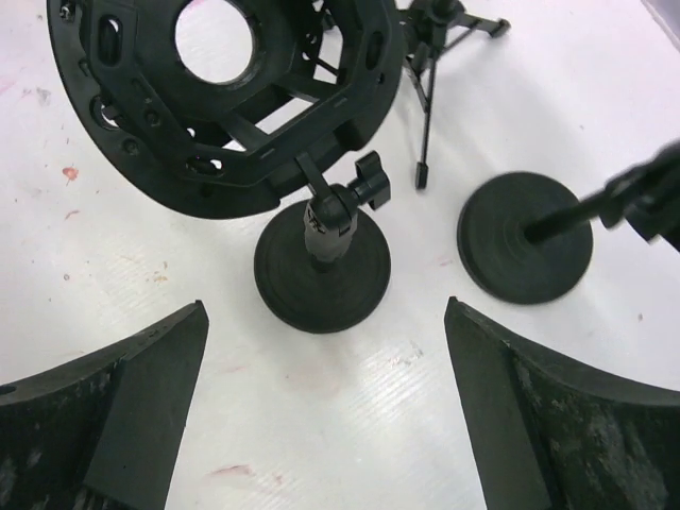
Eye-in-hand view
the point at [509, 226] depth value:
34.8 centimeters
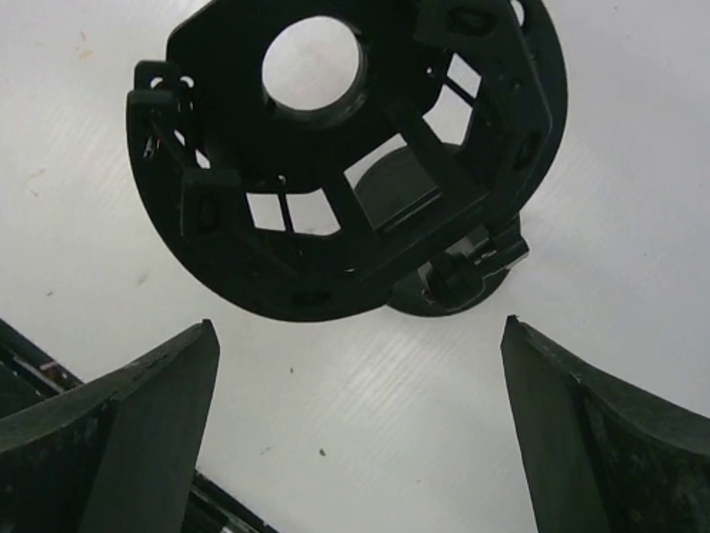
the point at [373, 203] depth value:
34.8 centimeters
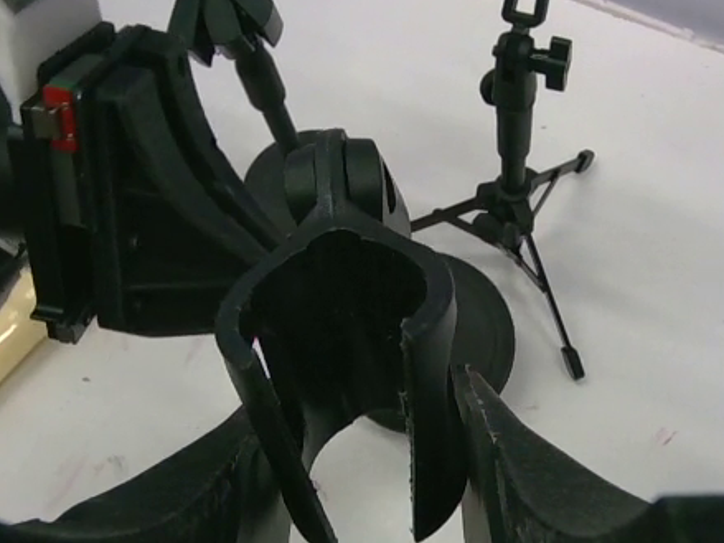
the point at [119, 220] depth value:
22.6 centimeters
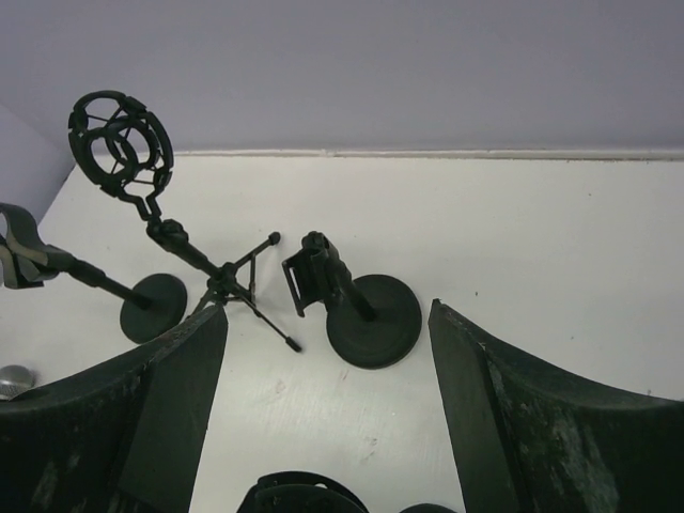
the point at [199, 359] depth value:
12.1 centimeters
